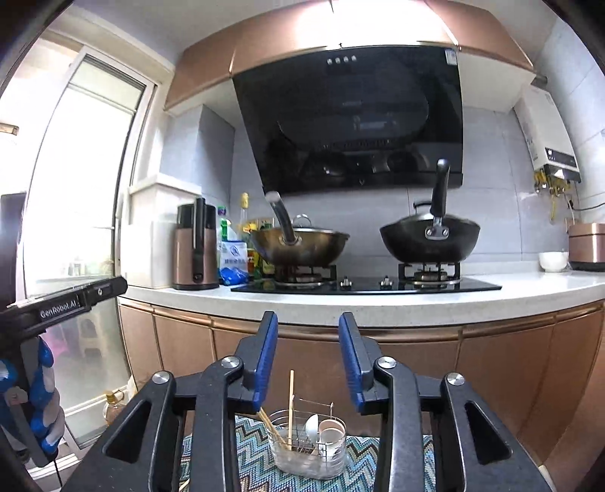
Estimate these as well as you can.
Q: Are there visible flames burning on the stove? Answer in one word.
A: No
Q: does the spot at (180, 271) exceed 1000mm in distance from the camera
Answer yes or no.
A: no
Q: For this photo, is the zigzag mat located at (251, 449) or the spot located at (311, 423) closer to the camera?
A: the spot located at (311, 423)
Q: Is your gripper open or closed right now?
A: Open
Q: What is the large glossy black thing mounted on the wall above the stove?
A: A range hood
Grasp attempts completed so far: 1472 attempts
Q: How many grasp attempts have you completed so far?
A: I have completed 1472 grasp attempts so far.
